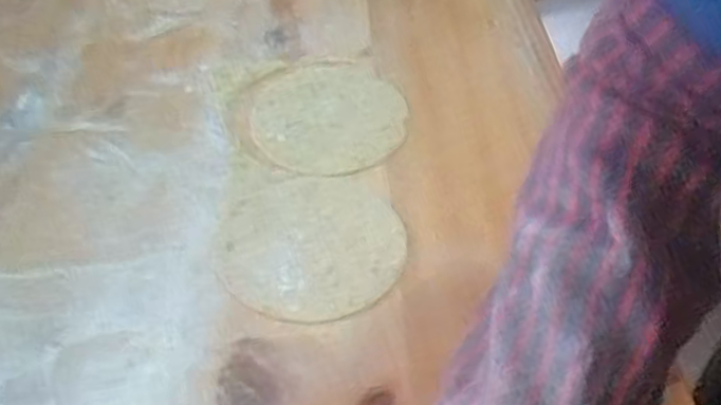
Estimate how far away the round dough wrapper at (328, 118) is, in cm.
66.0
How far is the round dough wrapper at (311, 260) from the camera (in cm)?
55.9
